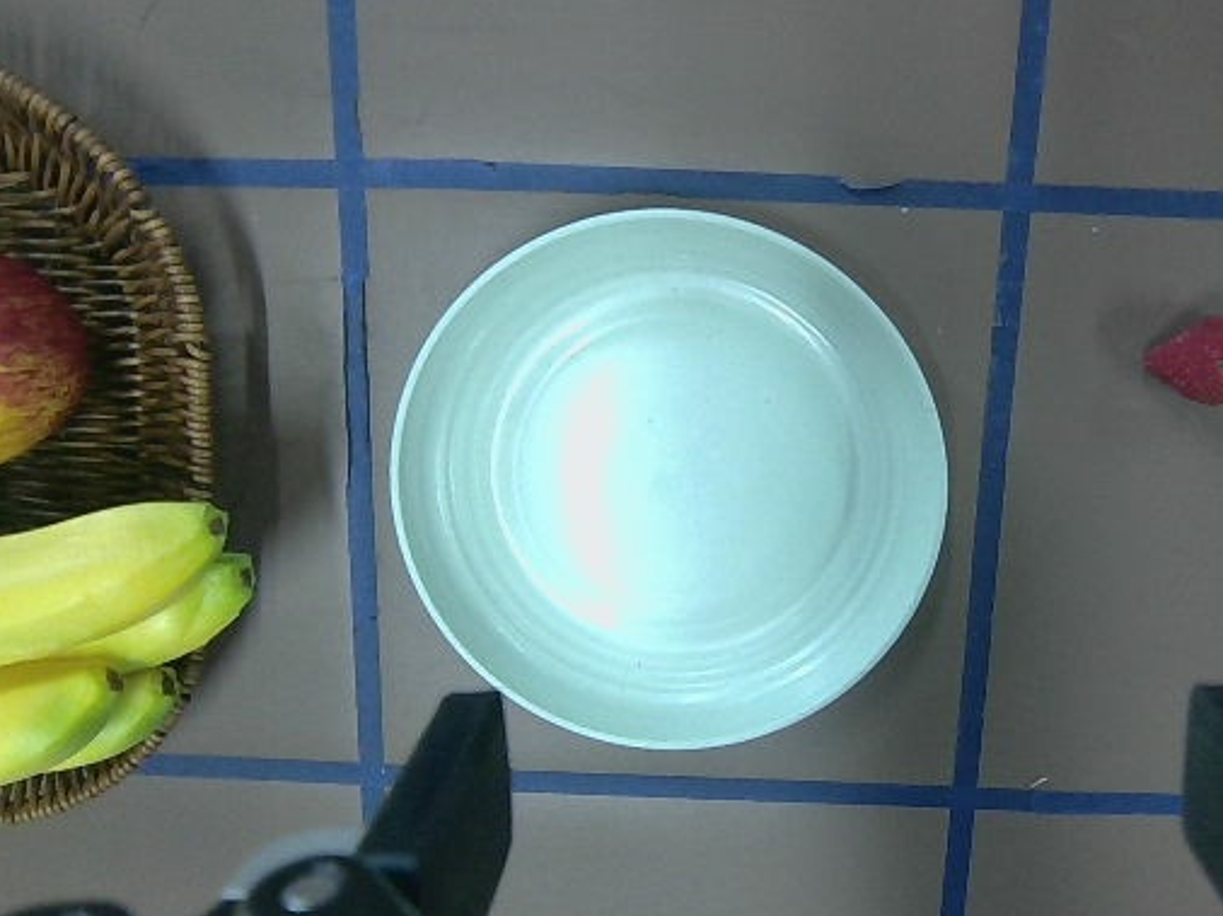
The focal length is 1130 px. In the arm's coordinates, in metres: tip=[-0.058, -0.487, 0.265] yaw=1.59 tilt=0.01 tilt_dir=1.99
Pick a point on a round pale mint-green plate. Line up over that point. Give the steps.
Round pale mint-green plate: pixel (673, 467)
Spot straight below the gripper: (802, 404)
Error right in the picture: about -0.048 m
Error up in the picture: about -0.023 m
Picture right, in the arm's axes = (cos(yaw), sin(yaw)) = (cos(1.59), sin(1.59)) = (-0.019, 1.000)
Picture up, in the arm's axes = (-sin(yaw), cos(yaw)) = (-1.000, -0.019)
Move = error right * picture right + error up * picture up = -0.048 * (-0.019, 1.000) + (-0.023) * (-1.000, -0.019) = (0.024, -0.048) m
Target = tip + move = (-0.058, -0.487) + (0.024, -0.048) = (-0.034, -0.535) m
Length of the move = sqrt(0.024^2 + (-0.048)^2) = 0.054 m
Lined up to begin with (within 0.02 m)? 0.054 >= 0.02, so no
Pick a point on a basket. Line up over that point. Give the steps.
Basket: pixel (59, 201)
Spot straight below the gripper: (802, 404)
Error right in the picture: about -0.261 m
Error up in the picture: about 0.077 m
Picture right, in the arm's axes = (cos(yaw), sin(yaw)) = (cos(1.59), sin(1.59)) = (-0.019, 1.000)
Picture up, in the arm's axes = (-sin(yaw), cos(yaw)) = (-1.000, -0.019)
Move = error right * picture right + error up * picture up = -0.261 * (-0.019, 1.000) + 0.077 * (-1.000, -0.019) = (-0.072, -0.262) m
Target = tip + move = (-0.058, -0.487) + (-0.072, -0.262) = (-0.130, -0.749) m
Length of the move = sqrt((-0.072)^2 + (-0.262)^2) = 0.272 m
Lined up to begin with (within 0.02 m)? 0.272 >= 0.02, so no
